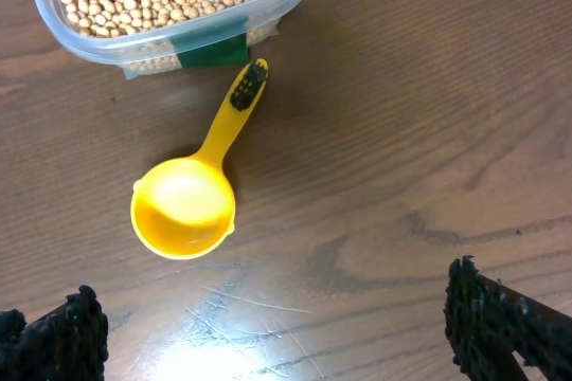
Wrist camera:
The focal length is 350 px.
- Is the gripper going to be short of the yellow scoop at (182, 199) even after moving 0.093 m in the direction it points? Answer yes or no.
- yes
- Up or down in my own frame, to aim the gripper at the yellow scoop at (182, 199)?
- down
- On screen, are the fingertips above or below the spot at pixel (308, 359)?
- above
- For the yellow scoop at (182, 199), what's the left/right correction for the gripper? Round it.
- left 5 cm
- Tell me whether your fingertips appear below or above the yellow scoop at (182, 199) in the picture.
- below
